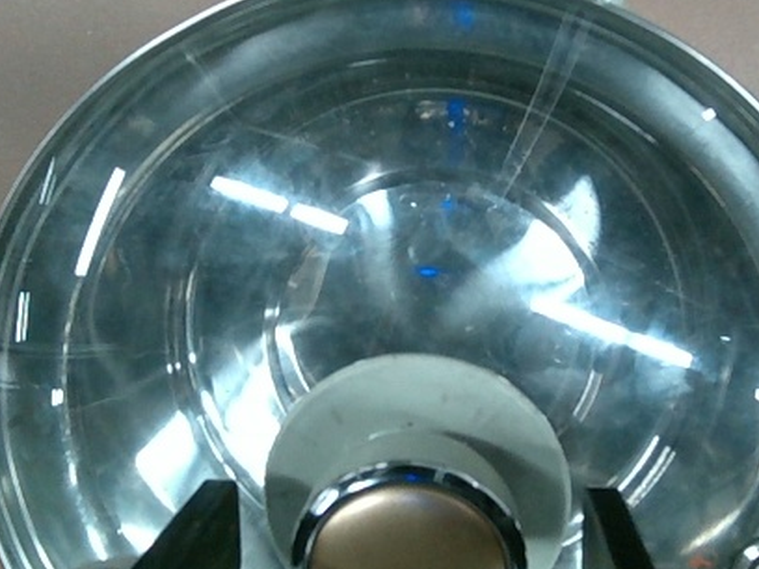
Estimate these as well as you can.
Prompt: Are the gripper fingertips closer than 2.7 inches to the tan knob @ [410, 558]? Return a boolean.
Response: true

